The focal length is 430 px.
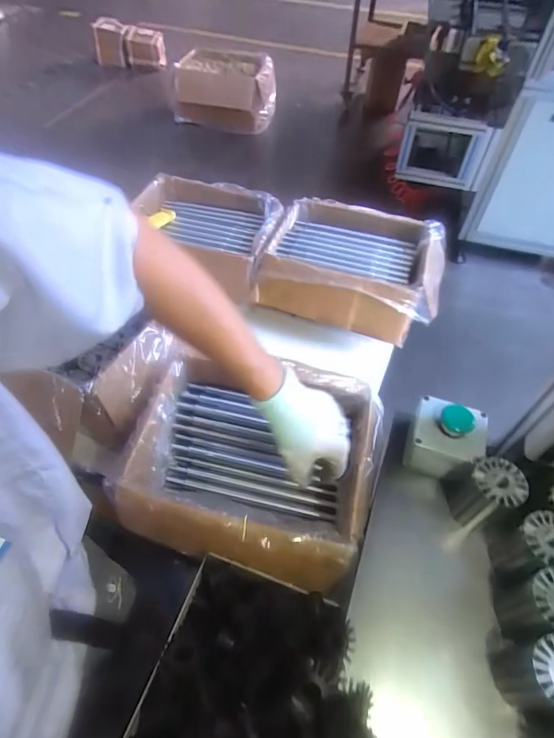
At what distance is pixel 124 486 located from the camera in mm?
497

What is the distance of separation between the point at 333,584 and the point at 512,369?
154.6 cm

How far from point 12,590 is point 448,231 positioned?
7.696ft

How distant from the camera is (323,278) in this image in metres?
0.74

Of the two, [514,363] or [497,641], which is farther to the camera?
[514,363]

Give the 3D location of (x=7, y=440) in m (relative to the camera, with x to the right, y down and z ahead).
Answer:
(-0.193, 0.051, 0.310)

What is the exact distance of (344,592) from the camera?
0.47 metres

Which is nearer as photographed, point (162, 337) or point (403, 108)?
point (162, 337)

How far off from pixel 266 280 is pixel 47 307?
1.706ft

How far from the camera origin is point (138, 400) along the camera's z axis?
0.59 m

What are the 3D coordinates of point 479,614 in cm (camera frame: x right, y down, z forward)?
(20.3, 24.7, 43.4)

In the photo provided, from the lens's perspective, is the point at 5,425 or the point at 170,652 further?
the point at 170,652

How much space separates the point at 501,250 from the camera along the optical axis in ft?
7.04

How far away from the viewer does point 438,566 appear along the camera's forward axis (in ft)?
1.55

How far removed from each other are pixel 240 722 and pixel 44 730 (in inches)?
7.12

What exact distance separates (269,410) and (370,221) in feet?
1.97

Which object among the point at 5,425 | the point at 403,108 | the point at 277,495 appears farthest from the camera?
the point at 403,108

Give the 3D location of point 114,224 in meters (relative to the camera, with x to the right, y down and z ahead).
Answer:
(-0.122, -0.108, 0.323)

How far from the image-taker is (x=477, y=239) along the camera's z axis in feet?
7.12

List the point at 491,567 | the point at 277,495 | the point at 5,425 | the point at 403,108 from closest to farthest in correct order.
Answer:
the point at 5,425 → the point at 491,567 → the point at 277,495 → the point at 403,108

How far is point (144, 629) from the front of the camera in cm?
75.6

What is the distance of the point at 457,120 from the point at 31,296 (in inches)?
82.73

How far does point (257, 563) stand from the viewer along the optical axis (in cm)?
48.2
